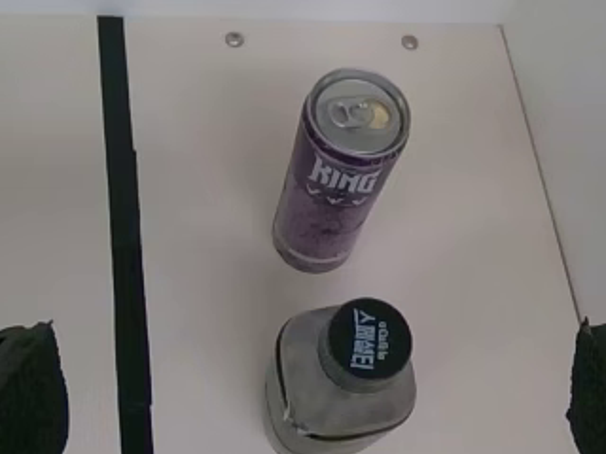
(1) Would you mind estimating how wide the purple-banded metal can is (cm)? Leave out the unit.
Solution: 5.0
(2) Give the depth of the purple-banded metal can relative to the camera. Use cm. Leave out the unit.
Solution: 37.8
